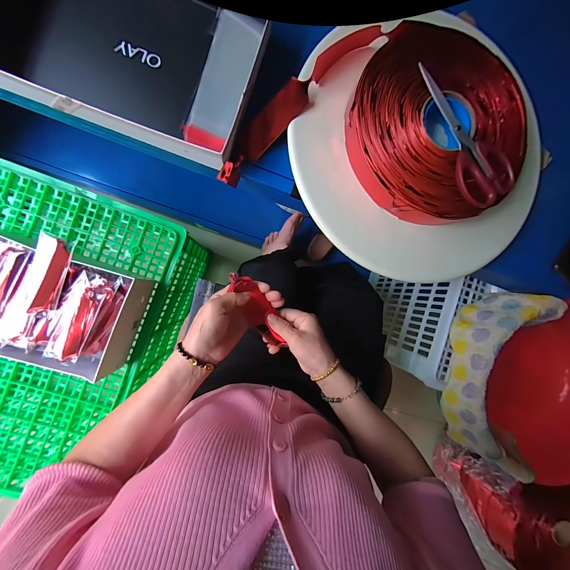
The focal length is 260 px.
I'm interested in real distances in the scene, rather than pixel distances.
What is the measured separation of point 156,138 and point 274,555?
42.8 centimetres

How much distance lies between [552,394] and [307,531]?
25.87 inches

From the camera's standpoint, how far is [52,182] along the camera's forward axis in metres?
0.55

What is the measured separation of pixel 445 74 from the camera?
0.35 meters

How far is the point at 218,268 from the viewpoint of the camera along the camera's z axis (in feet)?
3.18

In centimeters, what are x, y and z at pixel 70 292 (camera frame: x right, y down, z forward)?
(-38.9, 1.3, 46.6)

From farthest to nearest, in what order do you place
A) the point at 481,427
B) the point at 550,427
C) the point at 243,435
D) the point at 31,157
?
the point at 31,157 → the point at 550,427 → the point at 481,427 → the point at 243,435

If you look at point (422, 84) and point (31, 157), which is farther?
point (31, 157)

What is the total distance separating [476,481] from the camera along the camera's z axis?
35.05 inches

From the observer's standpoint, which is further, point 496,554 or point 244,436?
point 496,554

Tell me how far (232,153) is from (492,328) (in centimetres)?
51.4

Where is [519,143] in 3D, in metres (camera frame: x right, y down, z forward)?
(0.334, -0.201, 0.363)

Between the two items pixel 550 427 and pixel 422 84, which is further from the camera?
pixel 550 427

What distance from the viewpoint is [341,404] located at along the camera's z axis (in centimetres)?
34.7

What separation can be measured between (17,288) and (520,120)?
841 mm

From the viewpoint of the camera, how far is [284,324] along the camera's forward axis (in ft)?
1.22

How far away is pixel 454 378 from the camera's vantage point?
47.2cm

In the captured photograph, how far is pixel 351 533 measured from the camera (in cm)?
18.7

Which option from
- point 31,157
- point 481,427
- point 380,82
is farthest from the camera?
point 31,157

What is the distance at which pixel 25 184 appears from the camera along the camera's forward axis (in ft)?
1.77

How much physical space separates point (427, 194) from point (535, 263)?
309 millimetres

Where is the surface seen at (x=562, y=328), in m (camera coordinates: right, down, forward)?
(0.576, 0.090, 0.527)

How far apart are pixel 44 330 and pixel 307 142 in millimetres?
556
